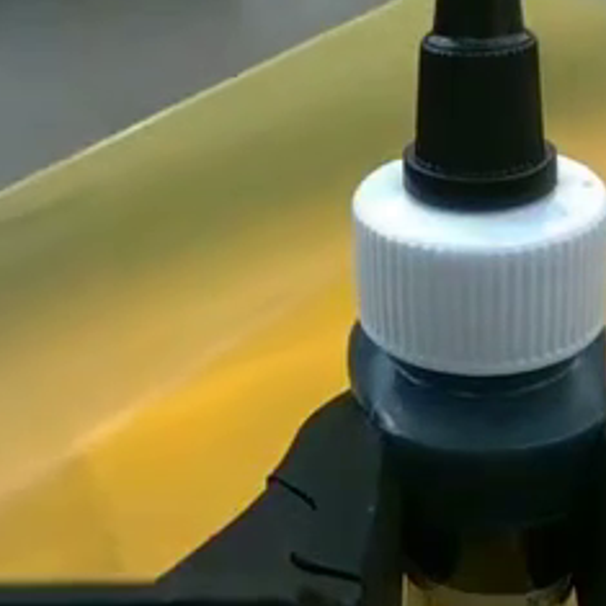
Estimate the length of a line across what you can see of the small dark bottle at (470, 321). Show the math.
Actual size ≈ 2.5 cm
Endpoints: (359, 321), (604, 321)
Apparent size = 604 − 359 = 245 px
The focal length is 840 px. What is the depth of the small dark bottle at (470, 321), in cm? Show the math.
Distance from the camera = focal length × actual size ÷ apparent size = 840 × 2.5 ÷ 245 = 8.6 cm
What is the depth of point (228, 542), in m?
0.064
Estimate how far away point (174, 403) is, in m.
0.207
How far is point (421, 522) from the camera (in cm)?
8.5
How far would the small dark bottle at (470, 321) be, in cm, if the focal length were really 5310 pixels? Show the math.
Distance from the camera = focal length × actual size ÷ apparent size = 5310 × 2.5 ÷ 245 = 54.2 cm
